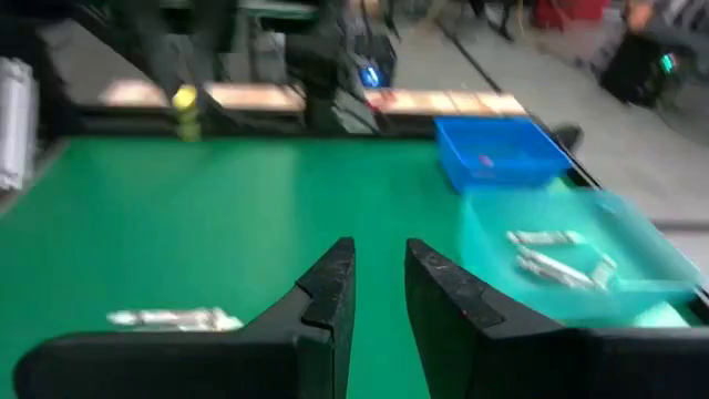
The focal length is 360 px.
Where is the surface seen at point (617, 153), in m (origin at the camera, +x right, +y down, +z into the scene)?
(1.730, -0.283, 2.332)

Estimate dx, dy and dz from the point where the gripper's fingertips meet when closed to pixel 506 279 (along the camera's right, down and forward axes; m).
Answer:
(0.120, 0.051, 0.194)

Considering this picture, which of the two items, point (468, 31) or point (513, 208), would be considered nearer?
point (513, 208)

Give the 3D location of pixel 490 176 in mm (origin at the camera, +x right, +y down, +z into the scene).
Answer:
(173, -25, 453)

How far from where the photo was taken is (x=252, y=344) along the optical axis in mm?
34

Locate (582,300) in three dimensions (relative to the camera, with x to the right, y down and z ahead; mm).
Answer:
(197, 89, 308)

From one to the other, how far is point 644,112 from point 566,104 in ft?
2.086

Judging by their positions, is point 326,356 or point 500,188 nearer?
point 326,356

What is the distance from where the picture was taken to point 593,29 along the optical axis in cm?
413.9

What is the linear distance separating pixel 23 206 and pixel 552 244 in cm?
59.7

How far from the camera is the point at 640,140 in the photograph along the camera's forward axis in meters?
2.498

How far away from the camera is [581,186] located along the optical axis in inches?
19.99

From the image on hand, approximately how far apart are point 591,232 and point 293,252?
1.137 feet

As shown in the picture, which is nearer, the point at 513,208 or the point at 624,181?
the point at 513,208

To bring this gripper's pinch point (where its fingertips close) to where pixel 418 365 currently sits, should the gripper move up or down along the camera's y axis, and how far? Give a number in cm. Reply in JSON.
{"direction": "down", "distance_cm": 12.0}

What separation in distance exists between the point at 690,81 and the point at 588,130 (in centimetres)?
113.4

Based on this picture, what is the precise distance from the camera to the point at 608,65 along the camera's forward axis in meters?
3.060

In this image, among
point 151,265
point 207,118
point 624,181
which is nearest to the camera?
point 151,265

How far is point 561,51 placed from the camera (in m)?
3.711

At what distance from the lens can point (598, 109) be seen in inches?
112.07

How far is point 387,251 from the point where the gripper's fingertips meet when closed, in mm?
286

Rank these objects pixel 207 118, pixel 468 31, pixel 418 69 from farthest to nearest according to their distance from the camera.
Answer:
pixel 468 31 > pixel 418 69 > pixel 207 118

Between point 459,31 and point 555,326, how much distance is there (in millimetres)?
4639

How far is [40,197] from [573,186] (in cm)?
68.2

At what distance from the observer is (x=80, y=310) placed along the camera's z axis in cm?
30.7

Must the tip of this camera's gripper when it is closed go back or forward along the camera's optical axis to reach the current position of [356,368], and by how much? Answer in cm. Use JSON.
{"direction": "forward", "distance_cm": 18.1}

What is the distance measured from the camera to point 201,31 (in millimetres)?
211
